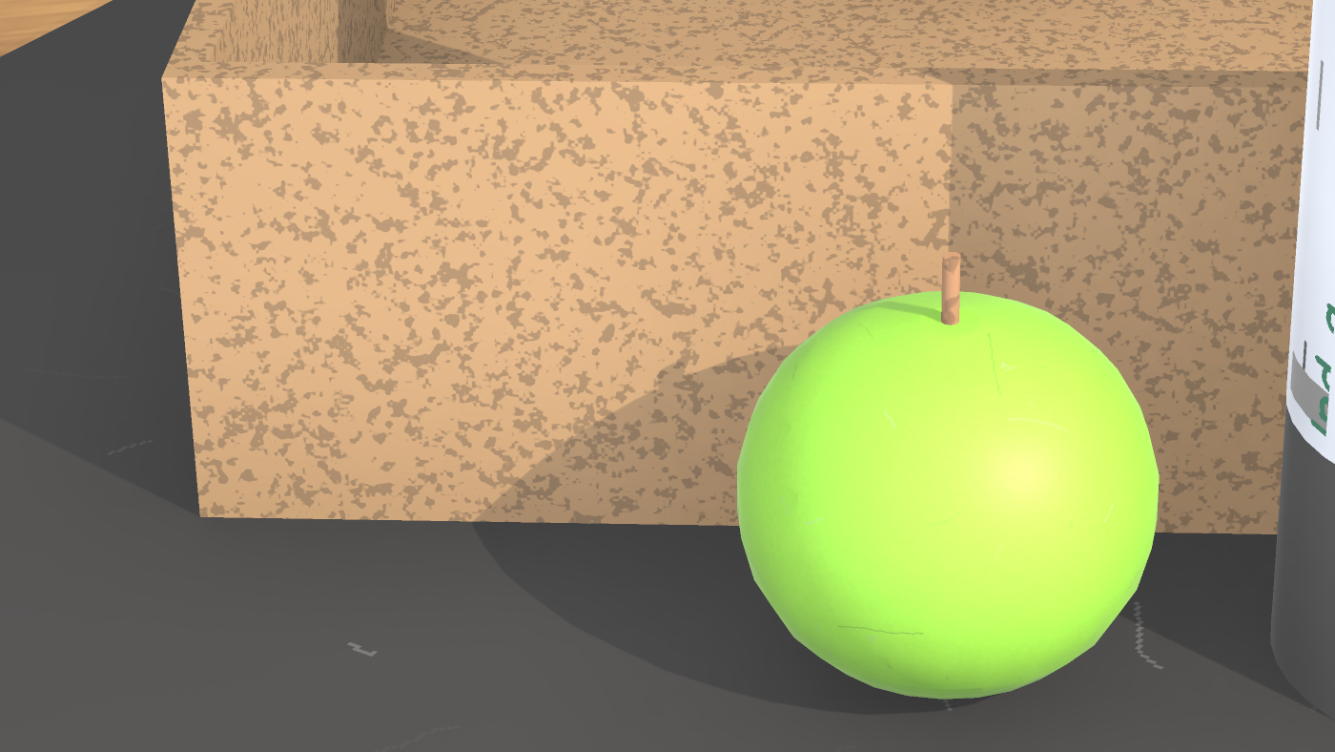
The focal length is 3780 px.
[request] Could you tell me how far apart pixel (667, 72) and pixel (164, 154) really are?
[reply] 183 millimetres
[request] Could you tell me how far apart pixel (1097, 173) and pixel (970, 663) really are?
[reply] 80 millimetres
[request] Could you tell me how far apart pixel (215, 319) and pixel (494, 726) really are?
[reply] 82 millimetres
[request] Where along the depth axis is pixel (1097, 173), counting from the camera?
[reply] 555 millimetres
